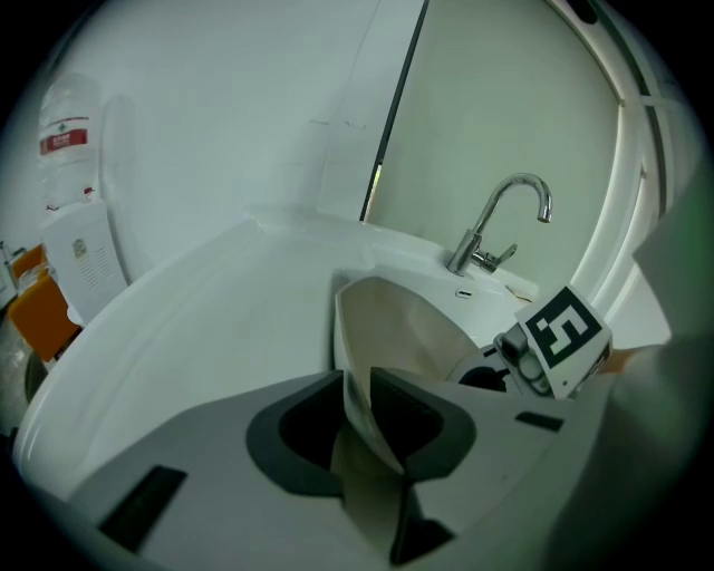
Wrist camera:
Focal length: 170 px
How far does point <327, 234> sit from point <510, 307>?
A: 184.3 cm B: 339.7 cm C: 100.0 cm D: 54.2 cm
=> D
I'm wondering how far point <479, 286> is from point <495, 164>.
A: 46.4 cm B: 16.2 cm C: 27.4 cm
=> A
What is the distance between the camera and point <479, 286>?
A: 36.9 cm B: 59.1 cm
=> A
